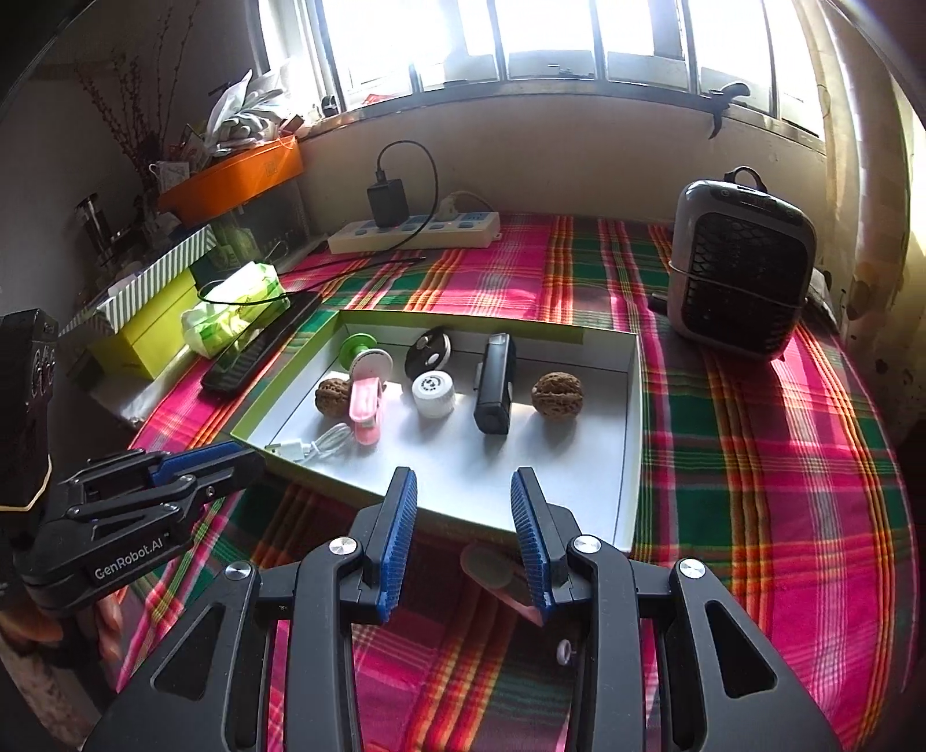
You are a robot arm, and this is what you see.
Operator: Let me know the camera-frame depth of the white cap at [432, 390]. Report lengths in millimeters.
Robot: 225
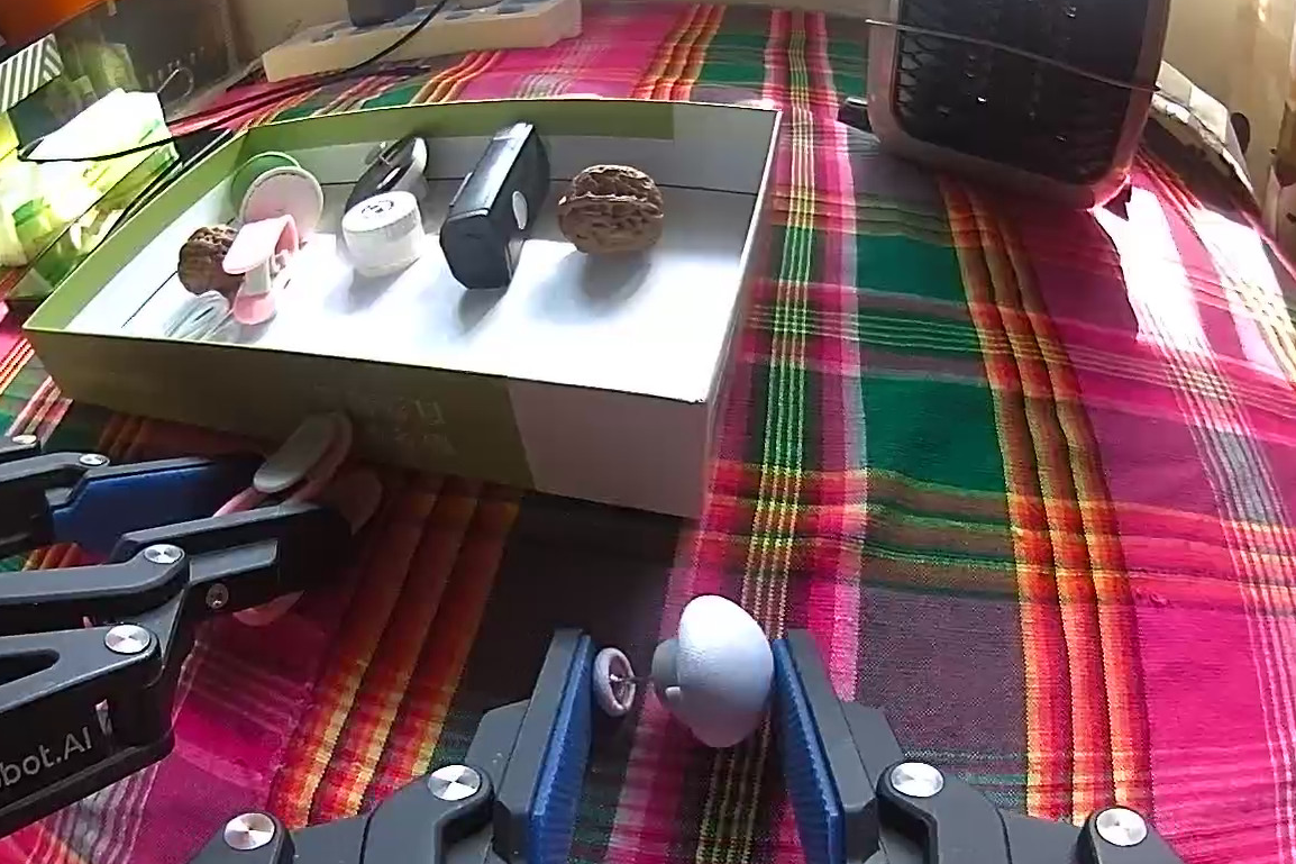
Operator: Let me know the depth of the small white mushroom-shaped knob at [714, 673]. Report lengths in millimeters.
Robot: 104
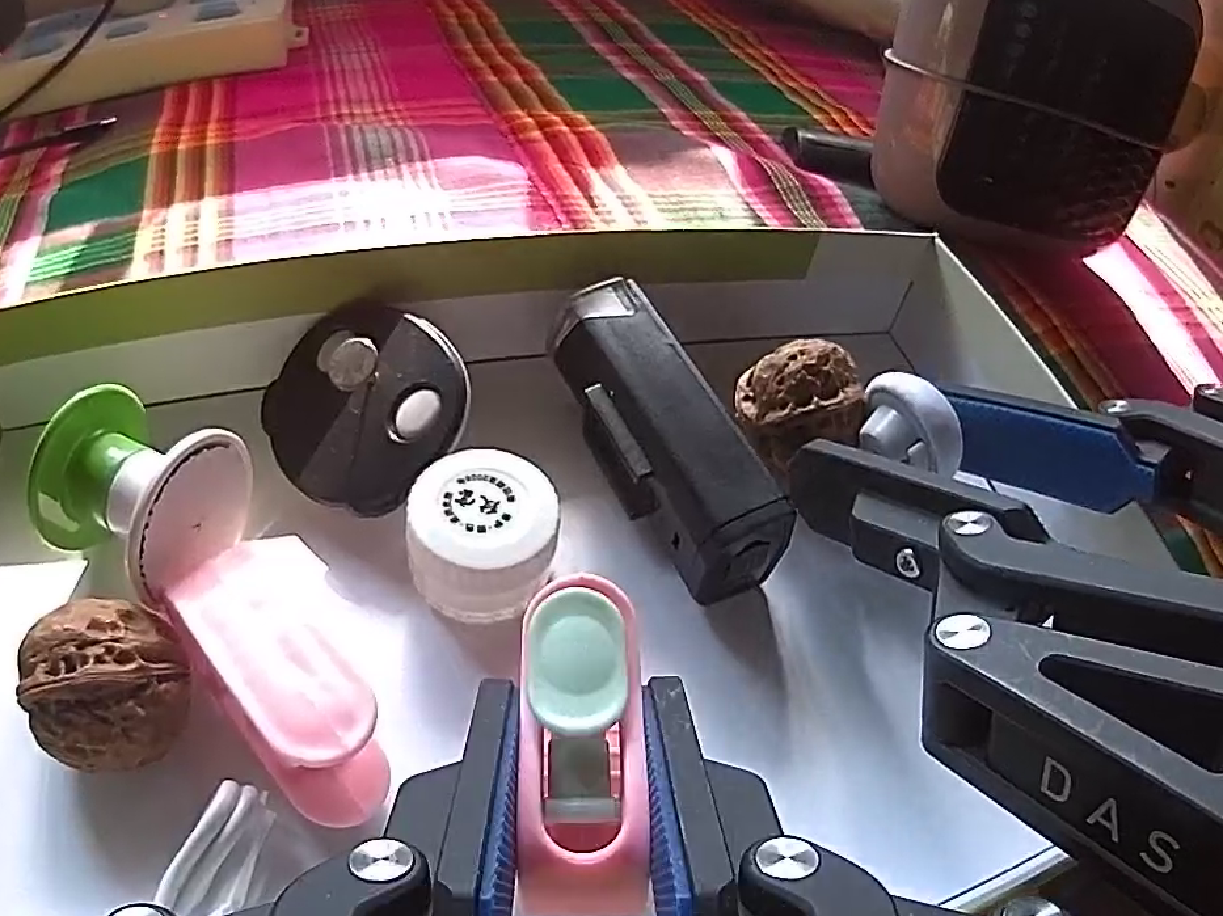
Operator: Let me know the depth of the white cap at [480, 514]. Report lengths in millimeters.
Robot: 136
